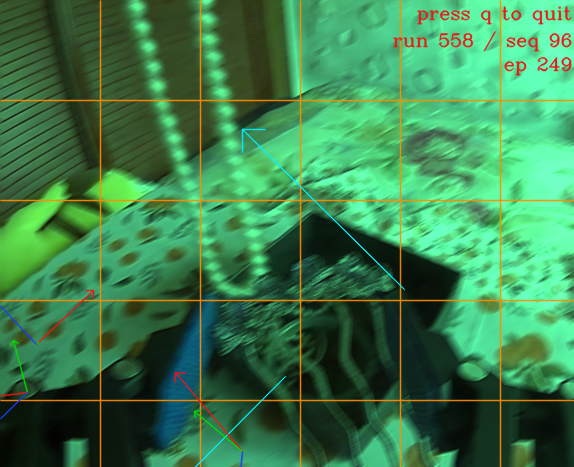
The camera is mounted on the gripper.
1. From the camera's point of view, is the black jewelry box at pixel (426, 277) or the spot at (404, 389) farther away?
the black jewelry box at pixel (426, 277)
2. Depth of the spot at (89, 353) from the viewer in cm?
approx. 26 cm
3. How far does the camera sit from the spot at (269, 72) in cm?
approx. 130 cm
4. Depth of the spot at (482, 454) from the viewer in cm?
approx. 5 cm
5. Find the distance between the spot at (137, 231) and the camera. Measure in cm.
approx. 39 cm
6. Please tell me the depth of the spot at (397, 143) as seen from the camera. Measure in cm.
approx. 105 cm
